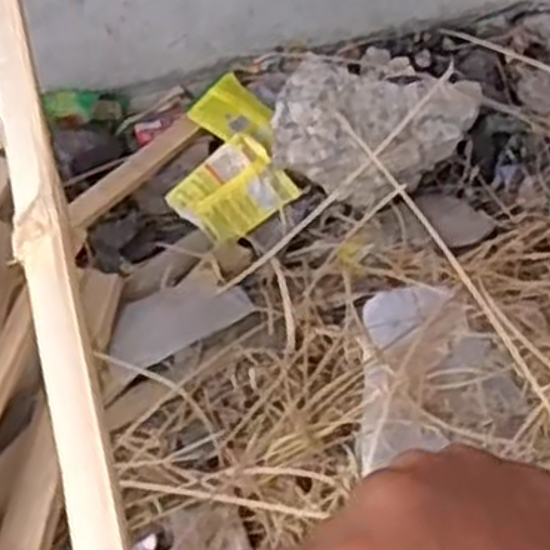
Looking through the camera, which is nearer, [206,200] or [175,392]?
[175,392]

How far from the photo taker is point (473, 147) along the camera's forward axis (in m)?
1.154

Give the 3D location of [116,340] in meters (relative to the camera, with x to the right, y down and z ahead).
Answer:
(-0.150, 0.061, 0.991)

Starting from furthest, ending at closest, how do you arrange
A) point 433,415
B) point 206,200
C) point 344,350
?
point 206,200
point 344,350
point 433,415

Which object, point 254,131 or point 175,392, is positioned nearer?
point 175,392

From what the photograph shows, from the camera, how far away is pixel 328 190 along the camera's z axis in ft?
3.671

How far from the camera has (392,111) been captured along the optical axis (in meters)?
1.125

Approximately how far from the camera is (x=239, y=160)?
3.723 ft

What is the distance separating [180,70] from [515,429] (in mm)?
627

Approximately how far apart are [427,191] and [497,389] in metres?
0.367

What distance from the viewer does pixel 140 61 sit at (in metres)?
1.193

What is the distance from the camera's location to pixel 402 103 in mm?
1128

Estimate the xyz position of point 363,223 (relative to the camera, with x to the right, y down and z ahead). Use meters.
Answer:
(0.095, -0.056, 1.094)

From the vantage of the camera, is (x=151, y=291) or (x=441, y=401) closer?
(x=441, y=401)

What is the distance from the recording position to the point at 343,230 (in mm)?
1120

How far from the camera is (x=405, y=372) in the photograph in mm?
842

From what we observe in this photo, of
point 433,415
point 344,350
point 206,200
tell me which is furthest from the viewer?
point 206,200

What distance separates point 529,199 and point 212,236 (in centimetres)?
35.1

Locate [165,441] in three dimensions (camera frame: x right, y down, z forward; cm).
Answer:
(-9.7, 14.7, 93.5)

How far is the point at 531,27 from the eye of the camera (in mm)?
1243

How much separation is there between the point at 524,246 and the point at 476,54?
32.4 cm

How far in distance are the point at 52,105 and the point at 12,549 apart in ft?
1.817

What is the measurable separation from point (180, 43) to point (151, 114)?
0.329 ft
